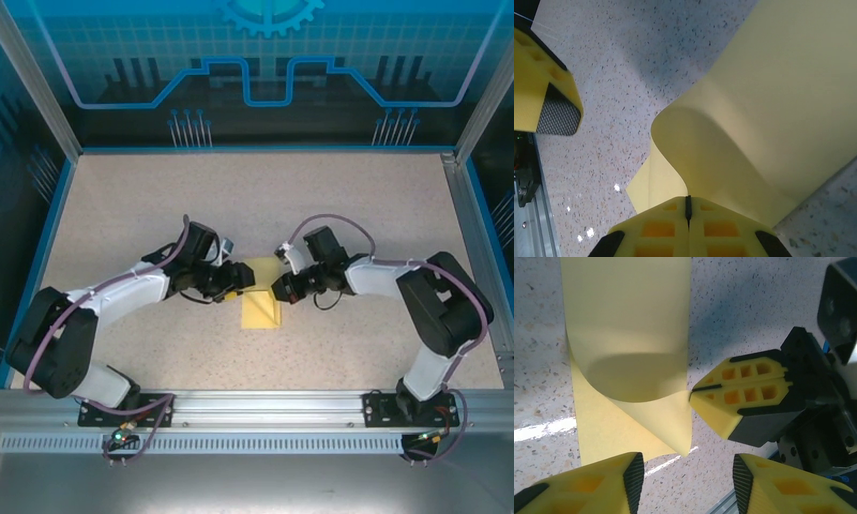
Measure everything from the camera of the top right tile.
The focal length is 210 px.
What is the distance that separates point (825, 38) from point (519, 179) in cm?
44.1

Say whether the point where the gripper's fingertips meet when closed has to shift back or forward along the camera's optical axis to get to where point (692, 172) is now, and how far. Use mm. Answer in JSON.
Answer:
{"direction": "forward", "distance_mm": 45}

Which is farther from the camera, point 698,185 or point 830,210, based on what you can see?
point 698,185

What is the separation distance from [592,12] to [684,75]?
21.0 cm

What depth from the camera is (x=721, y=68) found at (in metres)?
0.138

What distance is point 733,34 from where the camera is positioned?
0.444ft

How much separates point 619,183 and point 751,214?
0.124 m

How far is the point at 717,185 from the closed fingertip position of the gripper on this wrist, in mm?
39

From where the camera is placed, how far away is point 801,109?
0.104m

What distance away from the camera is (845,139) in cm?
9.1

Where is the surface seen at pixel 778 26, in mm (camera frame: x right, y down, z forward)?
(52, -59, 117)

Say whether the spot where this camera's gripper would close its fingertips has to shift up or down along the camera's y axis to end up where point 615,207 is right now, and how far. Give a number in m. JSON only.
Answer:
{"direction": "down", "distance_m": 0.036}

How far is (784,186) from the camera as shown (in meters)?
0.105

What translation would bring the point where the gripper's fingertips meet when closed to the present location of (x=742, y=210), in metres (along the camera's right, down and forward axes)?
(0.030, 0.010, 0.023)

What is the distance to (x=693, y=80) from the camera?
0.151m

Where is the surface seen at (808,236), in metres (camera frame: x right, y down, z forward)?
(0.056, 0.049, 0.095)

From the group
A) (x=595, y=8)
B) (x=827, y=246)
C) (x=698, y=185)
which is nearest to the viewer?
(x=827, y=246)

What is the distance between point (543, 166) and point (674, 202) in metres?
0.318

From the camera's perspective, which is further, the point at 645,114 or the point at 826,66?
the point at 645,114

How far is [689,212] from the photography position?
0.074 m

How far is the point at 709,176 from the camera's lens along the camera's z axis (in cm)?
13.2

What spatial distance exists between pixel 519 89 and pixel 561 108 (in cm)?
2.1

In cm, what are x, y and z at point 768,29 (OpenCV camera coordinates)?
(4.8, -5.8, 12.1)

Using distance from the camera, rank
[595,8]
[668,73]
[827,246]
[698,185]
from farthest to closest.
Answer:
[595,8] → [668,73] → [698,185] → [827,246]

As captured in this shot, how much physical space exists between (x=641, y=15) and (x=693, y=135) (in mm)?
141

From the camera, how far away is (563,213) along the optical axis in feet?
0.833

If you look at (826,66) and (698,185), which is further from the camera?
(698,185)
